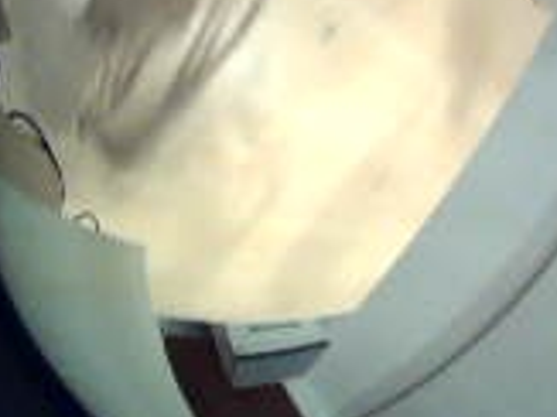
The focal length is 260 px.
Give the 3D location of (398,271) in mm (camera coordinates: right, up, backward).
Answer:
(397, -252, -922)

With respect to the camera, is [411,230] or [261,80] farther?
[411,230]

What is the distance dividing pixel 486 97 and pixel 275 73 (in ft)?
0.783

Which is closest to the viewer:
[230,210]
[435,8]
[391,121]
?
[435,8]

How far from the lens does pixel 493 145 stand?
56.3cm

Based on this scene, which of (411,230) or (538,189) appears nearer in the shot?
(411,230)

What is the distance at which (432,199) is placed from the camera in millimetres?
303

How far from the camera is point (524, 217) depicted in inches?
20.02

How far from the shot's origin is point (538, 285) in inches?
19.17

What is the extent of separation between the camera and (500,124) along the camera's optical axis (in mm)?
534

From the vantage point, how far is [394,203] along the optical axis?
28.0cm

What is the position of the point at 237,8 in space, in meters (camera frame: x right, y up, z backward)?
(-0.034, 0.102, -0.125)

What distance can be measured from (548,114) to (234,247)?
0.785 meters

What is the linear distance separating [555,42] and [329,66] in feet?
2.663

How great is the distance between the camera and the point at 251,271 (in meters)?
0.295

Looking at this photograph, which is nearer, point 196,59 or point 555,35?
point 196,59

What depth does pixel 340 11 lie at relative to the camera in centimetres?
12.9

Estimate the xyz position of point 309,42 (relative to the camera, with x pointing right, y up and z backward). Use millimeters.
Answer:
(11, 99, -142)

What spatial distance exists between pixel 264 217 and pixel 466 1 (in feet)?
0.845

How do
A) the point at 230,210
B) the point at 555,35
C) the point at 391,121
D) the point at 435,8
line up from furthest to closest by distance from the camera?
the point at 555,35 > the point at 230,210 > the point at 391,121 > the point at 435,8

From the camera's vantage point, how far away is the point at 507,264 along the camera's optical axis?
56.7 cm

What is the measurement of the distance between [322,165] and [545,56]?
78.9 centimetres

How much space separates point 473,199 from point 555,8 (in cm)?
65.1
